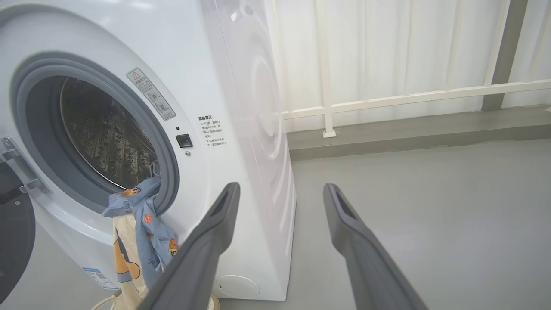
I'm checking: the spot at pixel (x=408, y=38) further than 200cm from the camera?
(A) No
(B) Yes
A
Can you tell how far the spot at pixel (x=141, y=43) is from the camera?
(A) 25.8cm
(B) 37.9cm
A
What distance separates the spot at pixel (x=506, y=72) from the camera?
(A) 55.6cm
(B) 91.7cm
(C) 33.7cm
B
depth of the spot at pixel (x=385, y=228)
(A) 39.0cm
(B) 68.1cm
B
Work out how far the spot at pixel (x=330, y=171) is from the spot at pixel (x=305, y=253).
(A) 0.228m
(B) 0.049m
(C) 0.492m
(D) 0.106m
C
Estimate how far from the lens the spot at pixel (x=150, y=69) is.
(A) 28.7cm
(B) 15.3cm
A
